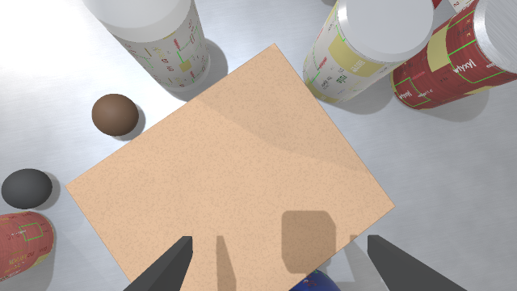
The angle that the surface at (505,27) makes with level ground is 0°.
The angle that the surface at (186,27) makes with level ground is 90°.
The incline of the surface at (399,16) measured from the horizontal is 0°.
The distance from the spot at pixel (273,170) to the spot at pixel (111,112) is 149mm.
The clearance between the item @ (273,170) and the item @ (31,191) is 39mm.
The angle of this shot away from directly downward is 6°.
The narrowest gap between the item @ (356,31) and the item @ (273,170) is 20mm.
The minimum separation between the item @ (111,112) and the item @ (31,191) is 64mm.
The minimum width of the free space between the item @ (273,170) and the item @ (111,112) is 21mm.
